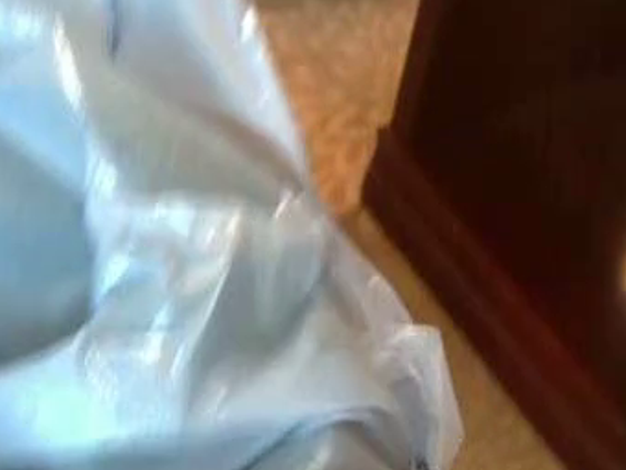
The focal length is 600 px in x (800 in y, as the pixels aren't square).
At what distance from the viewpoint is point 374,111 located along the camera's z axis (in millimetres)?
794

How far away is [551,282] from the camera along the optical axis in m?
0.503

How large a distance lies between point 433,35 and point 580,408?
290 mm

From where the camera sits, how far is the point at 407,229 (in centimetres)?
62.4

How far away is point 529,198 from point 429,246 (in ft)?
0.403

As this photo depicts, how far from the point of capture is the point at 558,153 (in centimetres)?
48.1

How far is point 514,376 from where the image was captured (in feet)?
1.779

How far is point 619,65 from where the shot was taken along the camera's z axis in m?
0.429

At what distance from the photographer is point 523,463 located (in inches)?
20.10

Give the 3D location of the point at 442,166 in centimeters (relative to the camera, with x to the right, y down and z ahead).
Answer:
(12.9, -5.0, 58.4)

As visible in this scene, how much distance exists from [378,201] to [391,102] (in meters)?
0.196

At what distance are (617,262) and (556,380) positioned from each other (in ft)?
0.332

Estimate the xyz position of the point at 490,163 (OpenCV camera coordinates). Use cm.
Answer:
(16.3, -5.0, 53.6)

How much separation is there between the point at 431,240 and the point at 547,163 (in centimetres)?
14.4

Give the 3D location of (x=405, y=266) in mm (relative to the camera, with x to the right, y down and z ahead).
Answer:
(100, 25, 631)

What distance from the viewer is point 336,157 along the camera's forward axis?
714 millimetres

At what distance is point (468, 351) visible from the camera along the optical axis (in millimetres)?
578

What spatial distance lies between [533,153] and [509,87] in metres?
0.048
